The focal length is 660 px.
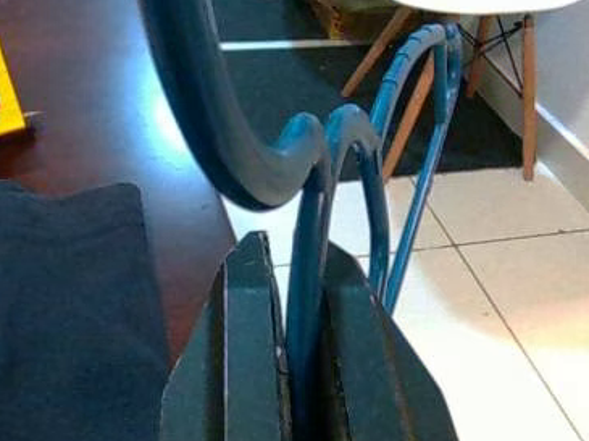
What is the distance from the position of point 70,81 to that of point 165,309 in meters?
0.192

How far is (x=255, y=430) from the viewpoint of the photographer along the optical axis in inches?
2.65

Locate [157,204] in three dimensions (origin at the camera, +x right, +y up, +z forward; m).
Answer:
(-0.066, 0.008, 0.310)

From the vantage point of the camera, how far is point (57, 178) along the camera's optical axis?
0.317 metres

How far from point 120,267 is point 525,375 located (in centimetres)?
112.9

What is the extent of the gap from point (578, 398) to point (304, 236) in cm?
129.2

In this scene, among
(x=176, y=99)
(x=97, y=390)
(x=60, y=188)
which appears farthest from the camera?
(x=60, y=188)

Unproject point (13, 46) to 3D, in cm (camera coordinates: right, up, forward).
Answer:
(-18.7, 11.7, 40.6)

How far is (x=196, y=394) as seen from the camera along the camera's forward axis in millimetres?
73

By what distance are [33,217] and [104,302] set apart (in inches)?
2.22

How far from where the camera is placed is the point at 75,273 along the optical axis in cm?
26.0

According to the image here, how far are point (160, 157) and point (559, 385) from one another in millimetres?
1108

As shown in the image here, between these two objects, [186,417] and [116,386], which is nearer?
[186,417]

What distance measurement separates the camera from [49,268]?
0.847 feet

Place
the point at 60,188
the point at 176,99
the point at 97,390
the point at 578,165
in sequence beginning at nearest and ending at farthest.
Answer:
the point at 176,99, the point at 97,390, the point at 60,188, the point at 578,165

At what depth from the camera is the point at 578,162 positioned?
1.626 meters

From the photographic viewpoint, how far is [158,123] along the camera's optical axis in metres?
0.363

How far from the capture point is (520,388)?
1.225m

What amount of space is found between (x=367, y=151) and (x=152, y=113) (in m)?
0.267

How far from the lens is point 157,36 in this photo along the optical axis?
0.183ft

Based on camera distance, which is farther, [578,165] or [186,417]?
[578,165]

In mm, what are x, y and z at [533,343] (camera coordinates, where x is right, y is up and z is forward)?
(455, -230, 1303)

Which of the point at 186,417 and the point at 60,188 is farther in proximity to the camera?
the point at 60,188
